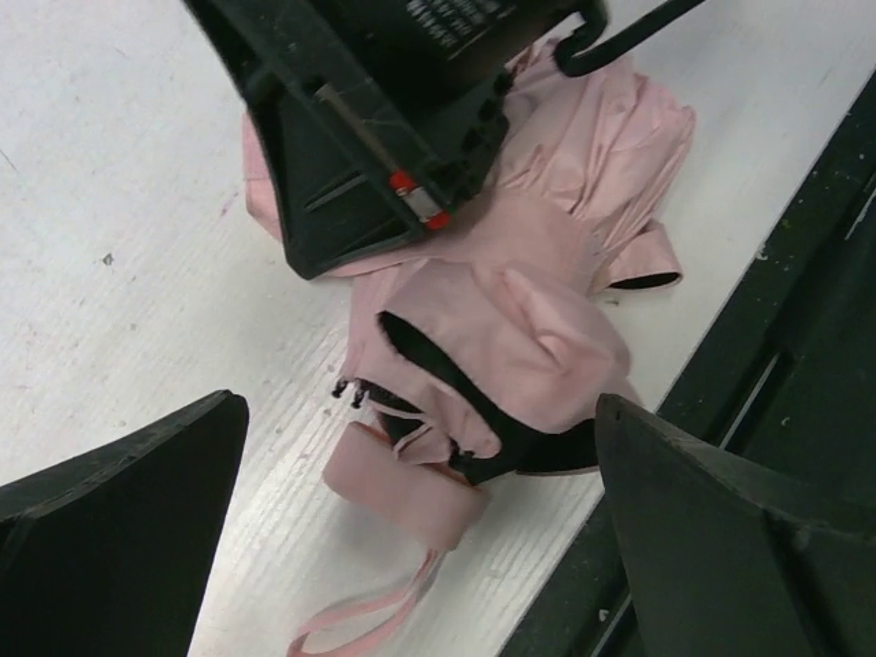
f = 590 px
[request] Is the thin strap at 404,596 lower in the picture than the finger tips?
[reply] Yes
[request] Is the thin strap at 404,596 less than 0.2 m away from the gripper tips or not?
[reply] Yes
